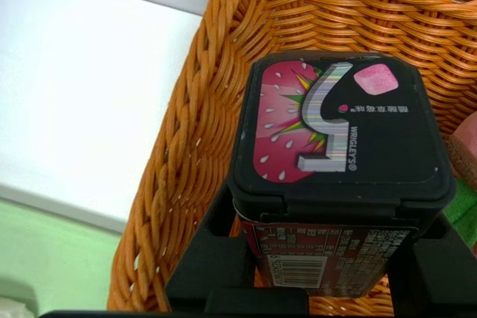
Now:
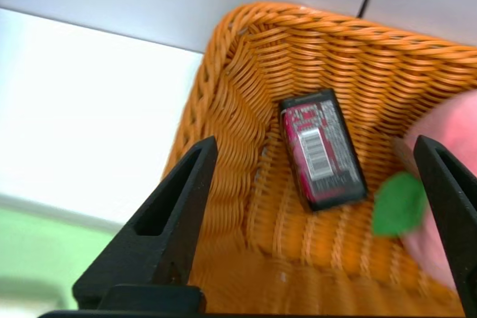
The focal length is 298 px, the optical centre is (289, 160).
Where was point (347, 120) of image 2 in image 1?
hidden
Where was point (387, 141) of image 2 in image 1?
hidden
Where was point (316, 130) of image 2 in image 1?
hidden
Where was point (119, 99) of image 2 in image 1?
[103, 69]
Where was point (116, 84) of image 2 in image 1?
[101, 51]
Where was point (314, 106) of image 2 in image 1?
hidden
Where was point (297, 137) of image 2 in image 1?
hidden
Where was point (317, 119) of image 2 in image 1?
hidden
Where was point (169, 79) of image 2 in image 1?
[165, 47]
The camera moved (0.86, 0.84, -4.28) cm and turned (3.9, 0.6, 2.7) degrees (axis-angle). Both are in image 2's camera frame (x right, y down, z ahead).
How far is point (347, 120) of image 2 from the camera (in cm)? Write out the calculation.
Same point in image 1: hidden, so can't triangulate
Depth ≈ 26.5 cm
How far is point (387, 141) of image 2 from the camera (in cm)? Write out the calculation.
Same point in image 1: hidden, so can't triangulate
Depth ≈ 26.0 cm
